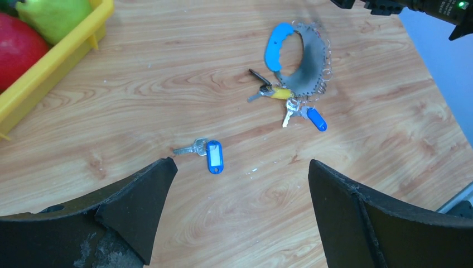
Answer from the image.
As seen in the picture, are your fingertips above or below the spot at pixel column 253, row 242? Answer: Above
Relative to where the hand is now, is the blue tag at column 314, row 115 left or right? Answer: Right
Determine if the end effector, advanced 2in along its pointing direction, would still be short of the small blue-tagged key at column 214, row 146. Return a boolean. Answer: True
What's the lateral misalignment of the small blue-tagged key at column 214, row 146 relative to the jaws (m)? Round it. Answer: Left by 0.04m
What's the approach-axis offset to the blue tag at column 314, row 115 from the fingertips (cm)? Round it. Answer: 22cm
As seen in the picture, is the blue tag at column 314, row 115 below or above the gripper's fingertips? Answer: Above
